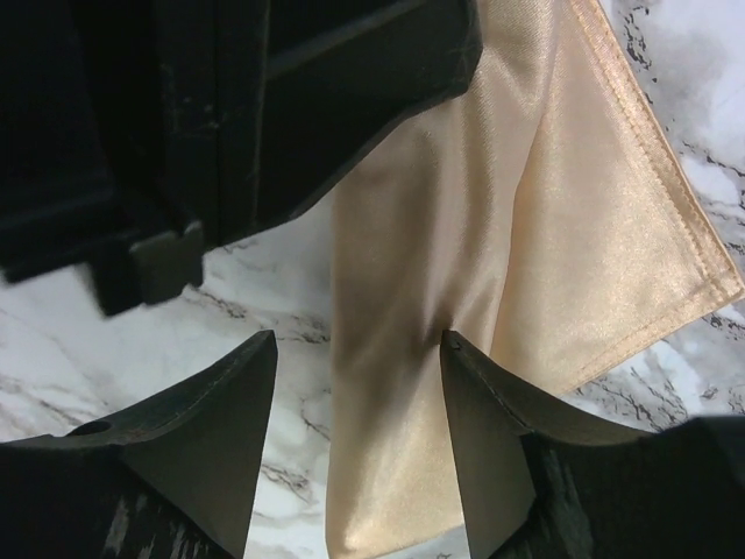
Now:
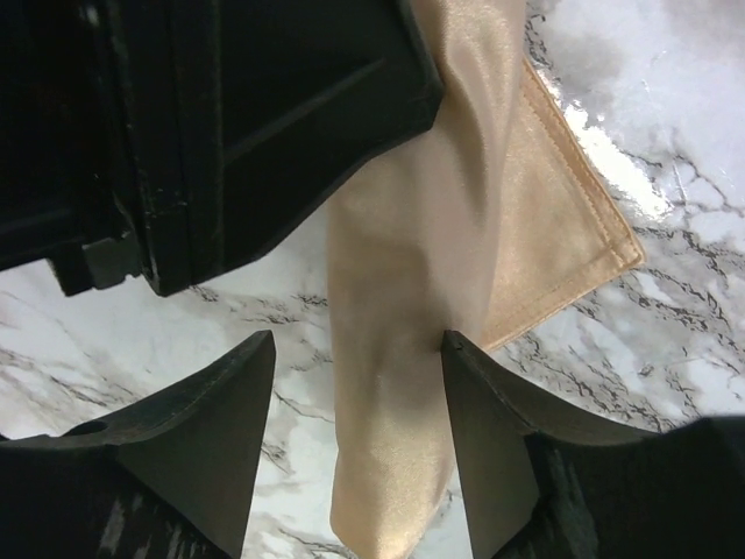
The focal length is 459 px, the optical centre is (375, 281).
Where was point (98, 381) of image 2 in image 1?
[97, 405]
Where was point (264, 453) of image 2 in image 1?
[284, 481]
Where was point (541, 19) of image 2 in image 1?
[644, 12]
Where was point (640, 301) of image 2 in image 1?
[713, 320]
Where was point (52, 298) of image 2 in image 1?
[51, 314]
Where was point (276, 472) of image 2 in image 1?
[296, 502]
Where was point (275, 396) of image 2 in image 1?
[302, 420]
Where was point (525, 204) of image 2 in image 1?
[602, 216]
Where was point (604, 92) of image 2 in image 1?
[704, 96]
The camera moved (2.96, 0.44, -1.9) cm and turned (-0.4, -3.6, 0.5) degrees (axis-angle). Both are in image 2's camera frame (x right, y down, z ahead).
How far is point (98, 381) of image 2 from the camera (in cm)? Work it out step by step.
Match in image 1: (97, 405)
Lens distortion: small
Corrected for the turn = (97, 405) rotated by (0.4, 3.6, -0.5) degrees = (137, 400)
Parallax in x = 137 - 98 = 39 px
Pixels from centre = 137 - 375 = -238 px
Depth = (focal length * move right - pixels from centre * move ahead) / parallax = (459 * 2.96 - (-238) * (-1.9)) / 39 = (1358.64 - 452.2) / 39 = 906.44 / 39 = 23.2 cm
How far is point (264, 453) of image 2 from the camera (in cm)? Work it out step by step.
Match in image 1: (284, 481)
Lens distortion: small
Corrected for the turn = (284, 481) rotated by (0.4, 3.6, -0.5) degrees = (316, 476)
Parallax in x = 316 - 264 = 52 px
Pixels from centre = 316 - 375 = -59 px
Depth = (focal length * move right - pixels from centre * move ahead) / parallax = (459 * 2.96 - (-59) * (-1.9)) / 52 = (1358.64 - 112.1) / 52 = 1246.54 / 52 = 24.0 cm
